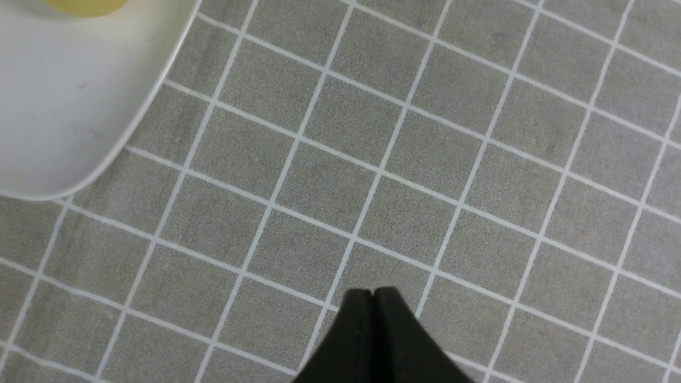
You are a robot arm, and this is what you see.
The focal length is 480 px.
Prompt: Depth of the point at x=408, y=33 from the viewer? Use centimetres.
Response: 27.6cm

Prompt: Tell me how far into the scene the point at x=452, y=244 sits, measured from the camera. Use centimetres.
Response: 27.5cm

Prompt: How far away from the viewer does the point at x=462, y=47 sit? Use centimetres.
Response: 27.8cm

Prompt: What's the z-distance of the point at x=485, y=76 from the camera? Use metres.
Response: 0.278m

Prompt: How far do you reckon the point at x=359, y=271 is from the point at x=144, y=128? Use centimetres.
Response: 14.2cm

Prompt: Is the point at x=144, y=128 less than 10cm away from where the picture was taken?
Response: No

